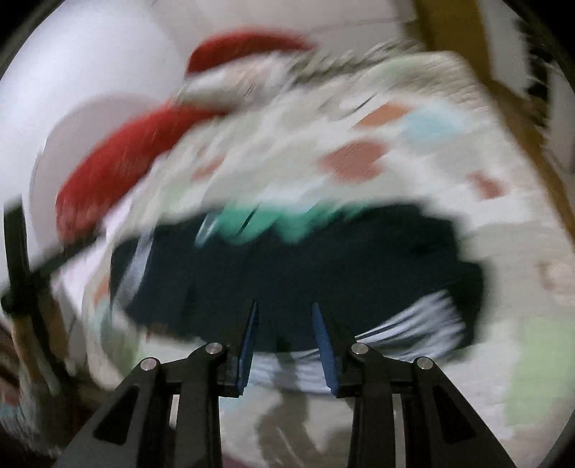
Which is the closer of the two, the point at (450, 311) or the point at (237, 417)? Should be the point at (450, 311).
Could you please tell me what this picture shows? A dark piece of fabric, which looks like a folded garment, lies on a pale patterned bed cover with black gripper fingers reaching in from the bottom edge.
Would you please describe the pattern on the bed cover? It has a pale background with blurry patches of reddish-brown, green and grey.
Check which of the point at (424, 117) and the point at (123, 97) is farther from the camera. My answer is the point at (123, 97).
How much farther than the point at (357, 369) is the pants at (323, 259) from the camera? No need to be exact. Estimated 102 millimeters.
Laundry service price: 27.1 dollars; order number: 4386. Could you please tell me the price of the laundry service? The laundry service price is 27.1 dollars.
Now find how far the pants at (323, 259) is from the point at (123, 97). No need to be exact. It comes to 2082 millimeters.
